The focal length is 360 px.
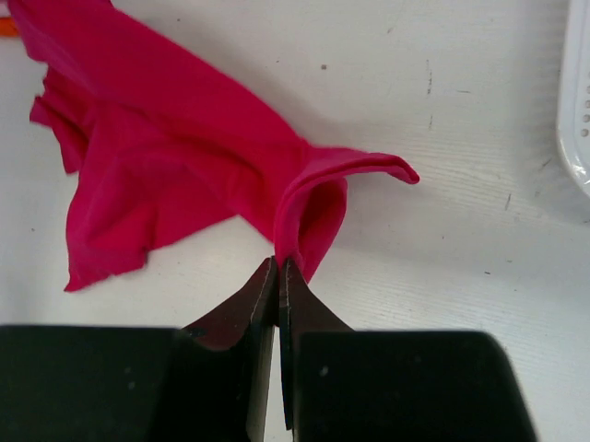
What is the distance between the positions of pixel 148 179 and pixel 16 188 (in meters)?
0.30

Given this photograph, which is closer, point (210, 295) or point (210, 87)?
point (210, 87)

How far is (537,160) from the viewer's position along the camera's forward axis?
1.049 feet

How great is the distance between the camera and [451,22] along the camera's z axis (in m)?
0.34

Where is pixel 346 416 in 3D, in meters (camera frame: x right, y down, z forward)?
(0.004, 0.016, 0.030)

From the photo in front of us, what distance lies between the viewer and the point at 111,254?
48.8 centimetres

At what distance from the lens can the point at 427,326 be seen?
0.37m

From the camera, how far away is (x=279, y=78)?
40.6cm

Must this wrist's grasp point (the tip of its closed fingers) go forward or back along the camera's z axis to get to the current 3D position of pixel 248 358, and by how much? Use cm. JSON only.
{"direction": "back", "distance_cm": 9.9}

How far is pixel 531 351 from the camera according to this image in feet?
1.09

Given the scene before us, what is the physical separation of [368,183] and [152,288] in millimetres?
327

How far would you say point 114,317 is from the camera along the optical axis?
530mm

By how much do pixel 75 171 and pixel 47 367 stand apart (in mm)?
599

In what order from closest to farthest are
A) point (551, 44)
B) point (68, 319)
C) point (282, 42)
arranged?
point (551, 44)
point (282, 42)
point (68, 319)

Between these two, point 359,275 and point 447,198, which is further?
point 359,275

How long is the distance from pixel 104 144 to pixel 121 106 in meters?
0.06

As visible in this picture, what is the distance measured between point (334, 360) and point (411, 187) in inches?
13.86

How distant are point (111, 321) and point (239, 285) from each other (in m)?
0.23

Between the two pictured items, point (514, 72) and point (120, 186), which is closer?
point (514, 72)

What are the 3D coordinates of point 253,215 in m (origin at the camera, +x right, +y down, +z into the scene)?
(-0.047, -0.013, 0.415)

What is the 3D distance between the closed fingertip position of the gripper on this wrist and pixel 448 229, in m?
0.26

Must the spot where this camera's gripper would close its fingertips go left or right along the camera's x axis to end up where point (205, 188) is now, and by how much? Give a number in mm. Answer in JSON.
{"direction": "left", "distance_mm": 106}

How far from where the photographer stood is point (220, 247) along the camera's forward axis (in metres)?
0.45

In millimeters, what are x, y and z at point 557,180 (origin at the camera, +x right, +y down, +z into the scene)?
(232, -41, 315)

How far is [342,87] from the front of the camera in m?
0.38

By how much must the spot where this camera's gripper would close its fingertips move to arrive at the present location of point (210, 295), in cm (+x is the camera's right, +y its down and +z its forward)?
(-10.2, 7.2, 31.4)

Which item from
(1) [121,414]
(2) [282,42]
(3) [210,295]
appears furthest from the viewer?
(3) [210,295]
